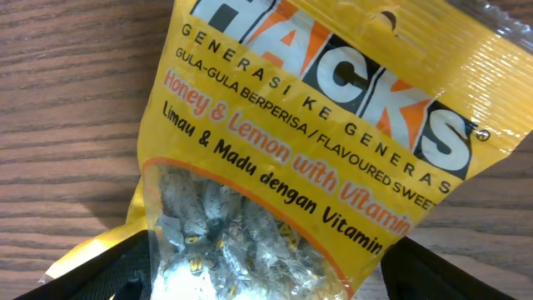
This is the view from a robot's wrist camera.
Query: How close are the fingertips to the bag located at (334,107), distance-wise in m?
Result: Approximately 0.054 m.
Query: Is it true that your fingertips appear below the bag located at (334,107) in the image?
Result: Yes.
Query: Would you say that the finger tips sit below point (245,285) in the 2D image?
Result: No.
